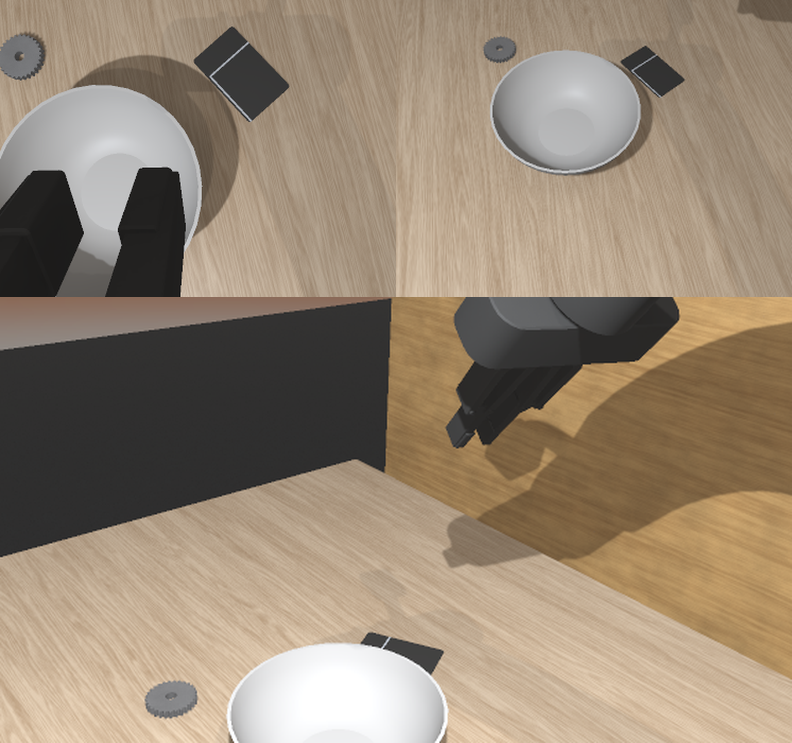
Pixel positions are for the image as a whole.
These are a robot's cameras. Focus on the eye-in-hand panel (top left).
Judging by eye, the card at 241,73 is 0.387 m from the camera.
The camera is separated from the bowl at 97,170 by 0.399 m.
distance from pixel 178,144 to the card at 241,73 is roughly 0.098 m
